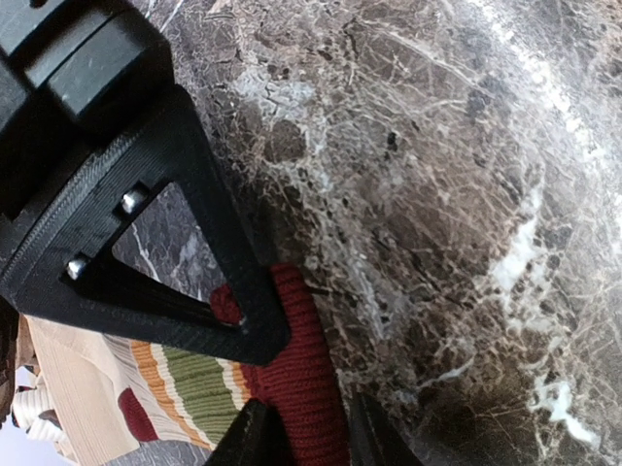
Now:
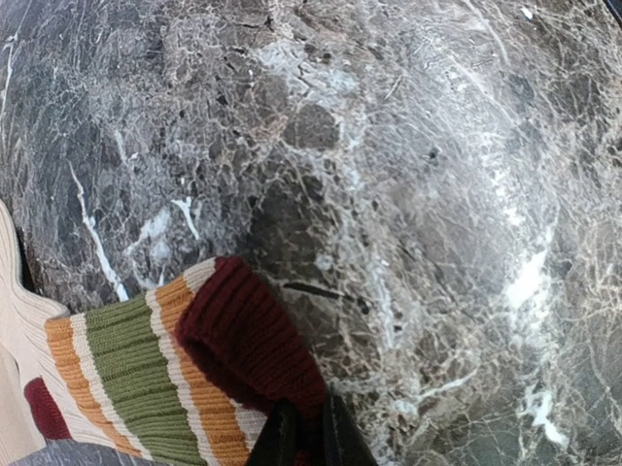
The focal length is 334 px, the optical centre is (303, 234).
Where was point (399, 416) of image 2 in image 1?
[402, 406]
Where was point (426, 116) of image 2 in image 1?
[378, 102]
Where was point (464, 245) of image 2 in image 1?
[437, 227]
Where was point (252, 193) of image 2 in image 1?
[249, 211]
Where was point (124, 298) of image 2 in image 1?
hidden
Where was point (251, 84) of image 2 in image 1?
[234, 115]
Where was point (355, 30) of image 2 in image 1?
[304, 38]
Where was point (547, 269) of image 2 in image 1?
[540, 240]
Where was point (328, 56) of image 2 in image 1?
[287, 71]
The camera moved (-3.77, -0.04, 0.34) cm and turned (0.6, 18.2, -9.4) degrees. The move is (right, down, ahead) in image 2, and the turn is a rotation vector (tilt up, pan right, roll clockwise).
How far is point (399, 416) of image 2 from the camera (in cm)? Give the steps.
Same point in image 1: (402, 406)
Lens distortion: too large to triangulate
Estimated depth: about 8.9 cm
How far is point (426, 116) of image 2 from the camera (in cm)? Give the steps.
Same point in image 1: (378, 102)
Lens distortion: too large to triangulate
Estimated depth: about 9.0 cm
